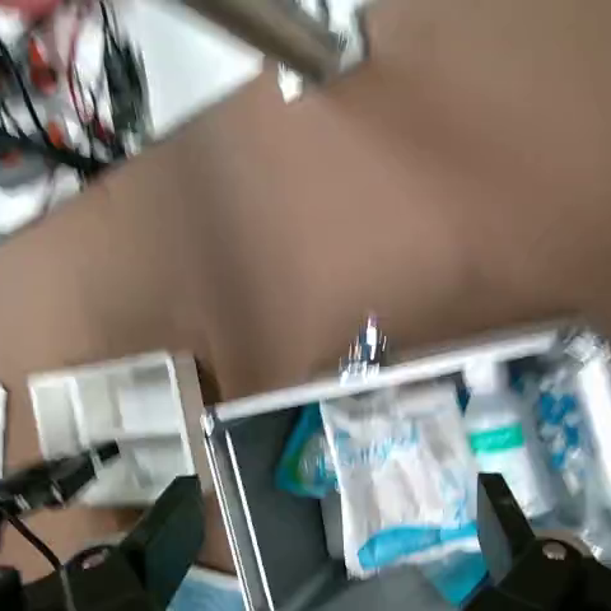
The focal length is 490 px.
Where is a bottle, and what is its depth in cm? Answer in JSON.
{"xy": [500, 432], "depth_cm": 29.7}
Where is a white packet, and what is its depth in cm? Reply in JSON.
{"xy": [399, 446], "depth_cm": 31.0}
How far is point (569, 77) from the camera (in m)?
0.323
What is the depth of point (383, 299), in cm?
39.2
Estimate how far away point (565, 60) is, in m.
0.324
